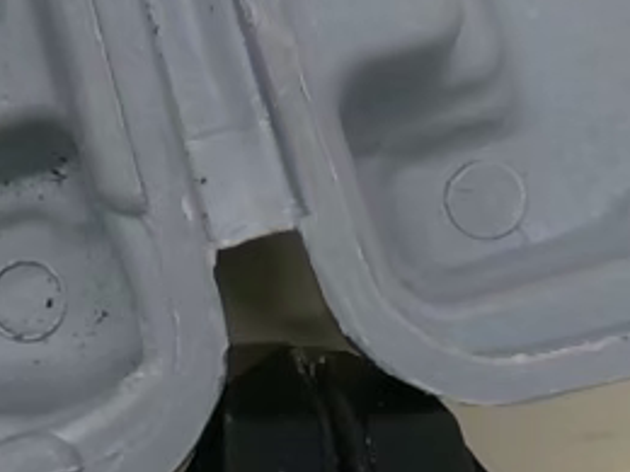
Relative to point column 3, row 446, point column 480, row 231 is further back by 2.5 centimetres.
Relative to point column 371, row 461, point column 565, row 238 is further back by 2.7 centimetres.
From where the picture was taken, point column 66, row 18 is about 8.5 centimetres away.
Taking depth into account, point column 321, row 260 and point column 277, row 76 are 1.7 centimetres apart.
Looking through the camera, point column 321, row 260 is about 8.0 centimetres away.
